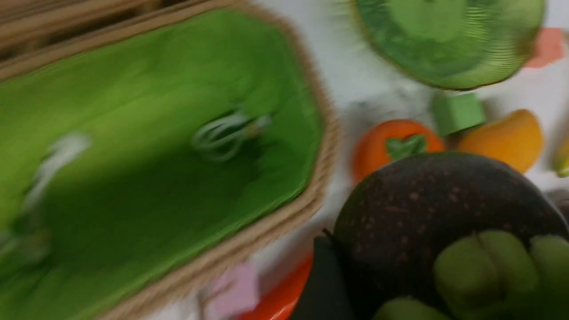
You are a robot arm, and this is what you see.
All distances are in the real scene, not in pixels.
Question: How far is it from pixel (526,76) over to pixel (321,186)? Answer in a sentence.
Answer: I get 37.1 centimetres.

Question: Distance of pixel (235,77) relative to the dark purple mangosteen at (422,200)? Tell me briefly.
Answer: Roughly 26.9 centimetres in a straight line.

Question: Work out how far pixel (235,77) is from the camera's viewpoint. Answer in a sentence.
Answer: Pixel (235,77) sits about 33.8 centimetres away.

Question: Does the dark purple mangosteen at (422,200) fall at a range of less than 4 centimetres from the camera? Return a boolean.
Answer: False

Question: From the camera's point of view, which is nearer: pixel (321,186) or pixel (359,150)? Answer in a sentence.
Answer: It looks like pixel (321,186) is nearer.

Question: Tell me if pixel (526,76) is farther away than pixel (128,241). Return a boolean.
Answer: True

Question: how far apart pixel (45,114) and pixel (359,150)
Tell me briefly.
Answer: Somewhere around 26.1 centimetres.

